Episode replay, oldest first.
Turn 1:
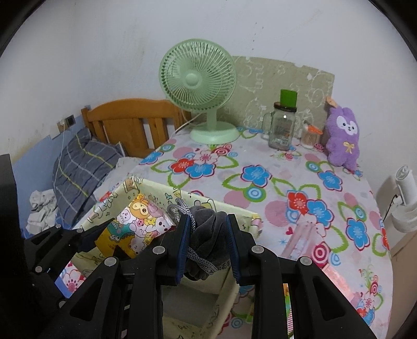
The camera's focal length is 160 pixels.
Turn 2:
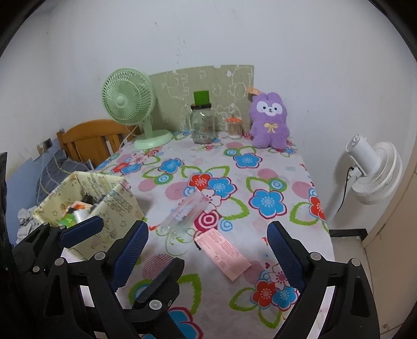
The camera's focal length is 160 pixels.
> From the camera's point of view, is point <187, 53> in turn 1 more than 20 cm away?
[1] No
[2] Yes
[2] Yes
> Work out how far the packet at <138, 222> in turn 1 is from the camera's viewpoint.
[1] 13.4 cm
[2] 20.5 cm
[1] 13.4 cm
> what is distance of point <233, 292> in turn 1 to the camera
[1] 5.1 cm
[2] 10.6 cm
[2] 10.6 cm
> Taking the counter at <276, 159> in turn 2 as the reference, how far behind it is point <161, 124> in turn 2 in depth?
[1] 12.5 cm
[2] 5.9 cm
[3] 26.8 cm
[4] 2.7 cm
[3] 26.8 cm
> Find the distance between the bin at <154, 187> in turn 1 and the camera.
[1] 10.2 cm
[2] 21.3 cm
[2] 21.3 cm
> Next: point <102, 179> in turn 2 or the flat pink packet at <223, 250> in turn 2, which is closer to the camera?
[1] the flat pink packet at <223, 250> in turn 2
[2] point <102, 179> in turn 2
[1] the flat pink packet at <223, 250> in turn 2
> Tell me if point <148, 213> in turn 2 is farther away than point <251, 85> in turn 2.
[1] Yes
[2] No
[2] No
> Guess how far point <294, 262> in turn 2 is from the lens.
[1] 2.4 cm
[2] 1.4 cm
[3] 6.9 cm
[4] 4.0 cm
[3] 6.9 cm
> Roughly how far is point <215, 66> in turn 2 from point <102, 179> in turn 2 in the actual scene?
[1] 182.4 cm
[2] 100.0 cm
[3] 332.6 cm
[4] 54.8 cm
[4] 54.8 cm
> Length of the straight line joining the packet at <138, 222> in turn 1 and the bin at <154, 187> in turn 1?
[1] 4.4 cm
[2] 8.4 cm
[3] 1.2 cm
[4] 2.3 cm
[2] 8.4 cm
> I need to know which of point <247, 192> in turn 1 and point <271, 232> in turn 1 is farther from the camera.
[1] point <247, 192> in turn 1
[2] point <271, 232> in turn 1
[1] point <247, 192> in turn 1
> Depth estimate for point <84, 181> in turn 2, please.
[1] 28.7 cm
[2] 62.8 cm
[1] 28.7 cm
